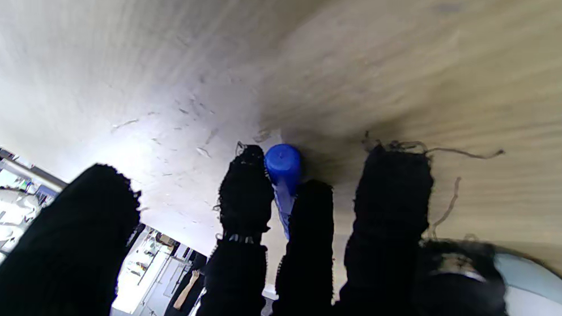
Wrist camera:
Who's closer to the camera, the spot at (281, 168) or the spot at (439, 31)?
The nearer one is the spot at (439, 31).

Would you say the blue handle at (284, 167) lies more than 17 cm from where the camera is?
no

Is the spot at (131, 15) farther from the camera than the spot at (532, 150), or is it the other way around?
I think the spot at (131, 15).

